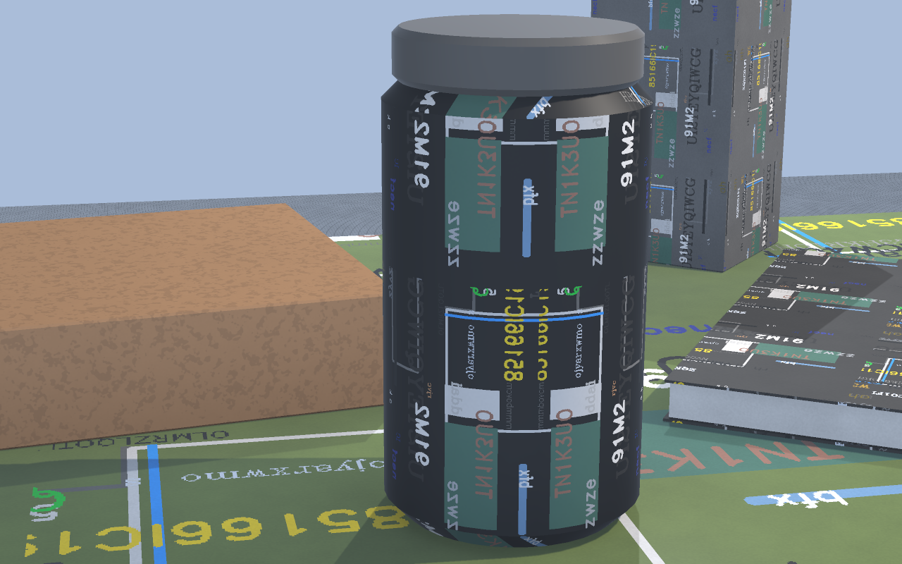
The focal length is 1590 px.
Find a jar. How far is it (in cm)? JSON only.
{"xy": [514, 274], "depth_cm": 41.5}
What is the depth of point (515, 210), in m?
0.41
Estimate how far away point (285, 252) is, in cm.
60.2
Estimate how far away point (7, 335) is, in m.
0.50
